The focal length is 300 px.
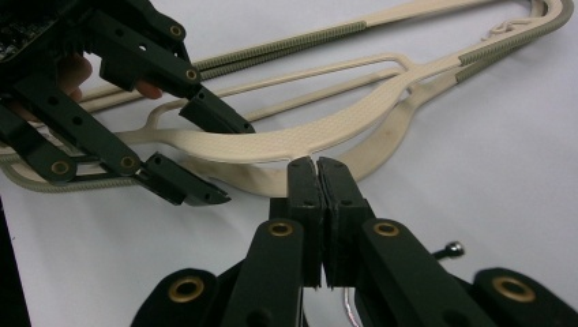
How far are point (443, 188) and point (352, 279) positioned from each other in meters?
0.108

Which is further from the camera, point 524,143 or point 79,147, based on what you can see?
point 524,143

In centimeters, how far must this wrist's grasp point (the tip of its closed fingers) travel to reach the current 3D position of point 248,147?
3.0

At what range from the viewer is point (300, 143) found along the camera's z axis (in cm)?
11.6

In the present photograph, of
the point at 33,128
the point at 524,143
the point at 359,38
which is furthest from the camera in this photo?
the point at 359,38

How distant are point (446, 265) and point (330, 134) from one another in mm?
89

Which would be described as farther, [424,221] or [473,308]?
[424,221]

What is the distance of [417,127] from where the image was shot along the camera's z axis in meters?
0.180

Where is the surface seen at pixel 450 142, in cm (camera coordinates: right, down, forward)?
(9.6, -1.3, 17.3)

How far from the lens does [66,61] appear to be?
13.5 centimetres

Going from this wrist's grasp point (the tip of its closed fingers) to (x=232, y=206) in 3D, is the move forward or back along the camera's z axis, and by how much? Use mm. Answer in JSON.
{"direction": "forward", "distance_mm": 55}

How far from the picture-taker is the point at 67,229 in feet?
0.559

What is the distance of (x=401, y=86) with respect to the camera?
0.466ft

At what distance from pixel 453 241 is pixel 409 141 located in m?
0.061

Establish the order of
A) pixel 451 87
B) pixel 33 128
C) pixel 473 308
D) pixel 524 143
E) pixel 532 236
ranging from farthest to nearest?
pixel 451 87 > pixel 524 143 > pixel 532 236 > pixel 33 128 > pixel 473 308

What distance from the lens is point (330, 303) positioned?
13.9 cm

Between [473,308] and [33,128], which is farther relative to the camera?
[33,128]

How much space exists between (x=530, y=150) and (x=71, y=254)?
264mm

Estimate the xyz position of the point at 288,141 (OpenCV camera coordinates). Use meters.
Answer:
(0.000, -0.009, 0.117)

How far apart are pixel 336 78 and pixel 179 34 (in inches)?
4.15

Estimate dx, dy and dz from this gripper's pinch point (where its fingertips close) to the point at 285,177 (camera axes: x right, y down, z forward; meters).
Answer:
(-0.010, -0.001, 0.055)

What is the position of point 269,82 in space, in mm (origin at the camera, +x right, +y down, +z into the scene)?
(-13, -57, 206)

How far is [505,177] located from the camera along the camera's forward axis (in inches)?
6.27

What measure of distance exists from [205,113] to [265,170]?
0.045 metres

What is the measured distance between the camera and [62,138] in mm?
118

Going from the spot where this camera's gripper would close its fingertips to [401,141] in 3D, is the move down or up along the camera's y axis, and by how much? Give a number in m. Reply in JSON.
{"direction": "up", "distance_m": 0.022}

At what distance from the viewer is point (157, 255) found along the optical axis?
0.158 meters
